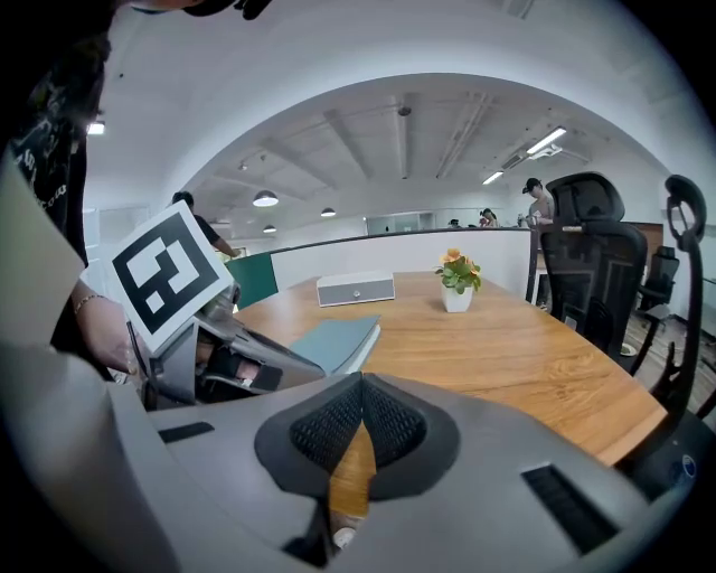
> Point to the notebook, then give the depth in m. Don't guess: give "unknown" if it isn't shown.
(336,340), 0.32m
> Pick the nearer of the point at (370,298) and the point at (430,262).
point at (370,298)
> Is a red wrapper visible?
No
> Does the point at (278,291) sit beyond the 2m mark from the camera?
No
